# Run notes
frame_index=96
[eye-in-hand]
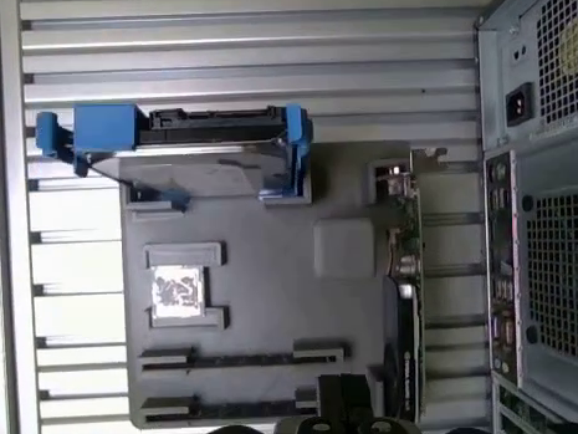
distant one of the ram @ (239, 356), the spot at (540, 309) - the ram @ (239, 356)
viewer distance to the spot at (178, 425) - 0.34 m
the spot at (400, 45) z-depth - 0.38 m
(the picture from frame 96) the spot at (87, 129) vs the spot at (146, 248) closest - the spot at (87, 129)
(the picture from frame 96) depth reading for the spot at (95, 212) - 0.37 m
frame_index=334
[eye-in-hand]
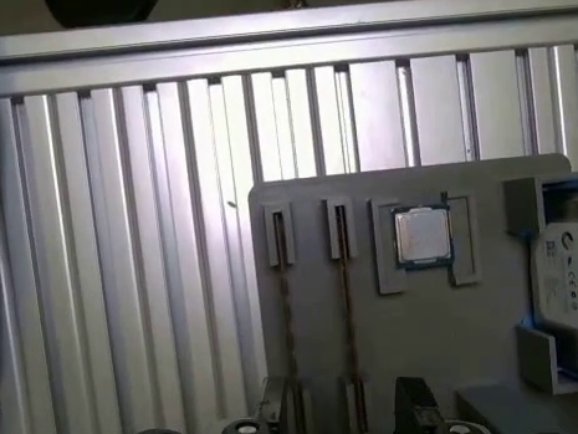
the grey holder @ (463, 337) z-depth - 0.30 m
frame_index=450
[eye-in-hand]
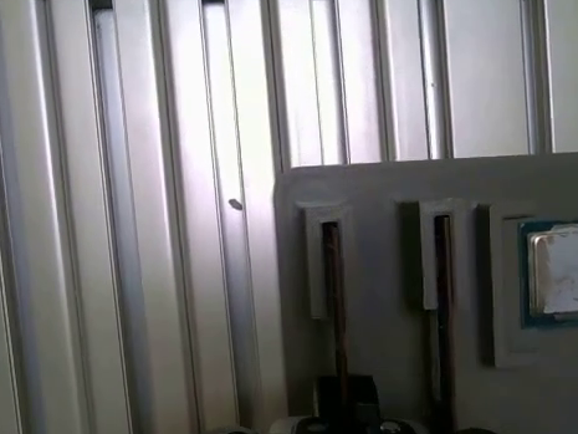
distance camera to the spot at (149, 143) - 0.18 m
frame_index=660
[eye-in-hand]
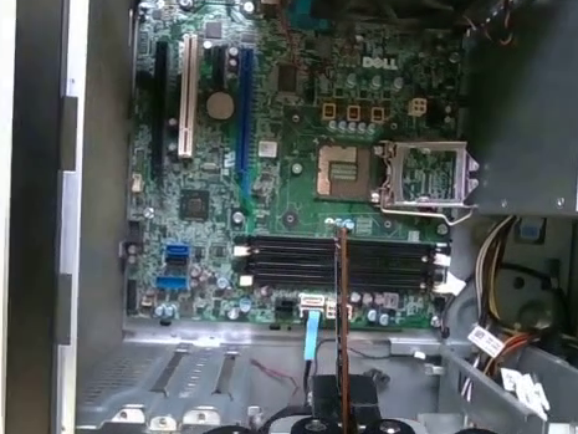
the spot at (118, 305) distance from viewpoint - 0.36 m
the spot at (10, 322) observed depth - 0.21 m
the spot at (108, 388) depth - 0.27 m
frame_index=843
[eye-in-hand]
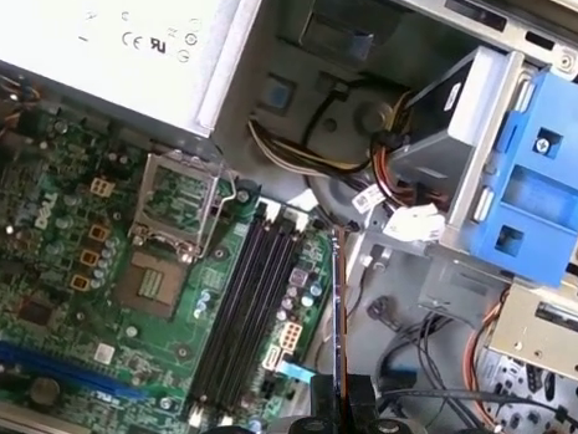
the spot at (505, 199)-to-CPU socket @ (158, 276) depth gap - 0.14 m
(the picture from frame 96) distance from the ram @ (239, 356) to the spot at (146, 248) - 0.10 m
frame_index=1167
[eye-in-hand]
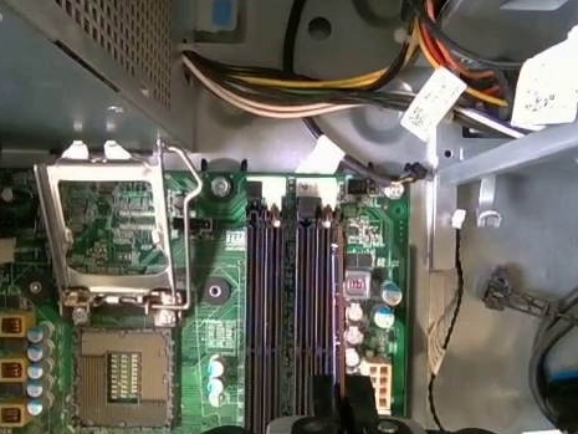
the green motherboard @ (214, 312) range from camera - 0.20 m
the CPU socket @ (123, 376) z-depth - 0.20 m
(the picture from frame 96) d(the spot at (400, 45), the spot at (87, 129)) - 0.25 m
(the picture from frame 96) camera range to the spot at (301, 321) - 0.36 m
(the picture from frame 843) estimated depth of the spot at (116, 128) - 0.35 m
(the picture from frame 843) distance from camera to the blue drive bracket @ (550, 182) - 0.20 m
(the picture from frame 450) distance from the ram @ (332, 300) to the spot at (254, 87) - 0.08 m
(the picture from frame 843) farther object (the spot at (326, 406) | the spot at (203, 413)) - the spot at (203, 413)
